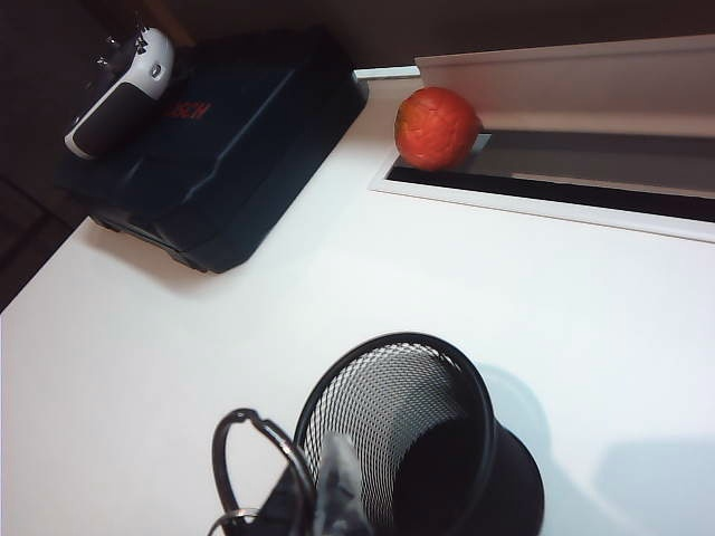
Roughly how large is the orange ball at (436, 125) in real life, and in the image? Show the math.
Real size ~ 6.9 cm
Edge pixels: (415, 167), (453, 92)
Size in pixels = sqrt((453 - 415)**2 + (167 - 92)**2) = 84 px
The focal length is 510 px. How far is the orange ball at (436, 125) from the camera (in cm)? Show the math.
Distance from the camera = focal length * real size / size in pixels = 510 * 6.9 / 84 = 41.9 cm
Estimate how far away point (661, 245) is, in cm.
30.7
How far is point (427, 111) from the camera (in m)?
0.427
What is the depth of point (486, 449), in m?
0.188
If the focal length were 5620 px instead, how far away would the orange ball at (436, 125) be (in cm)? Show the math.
Distance from the camera = focal length * real size / size in pixels = 5620 * 6.9 / 84 = 461.6 cm
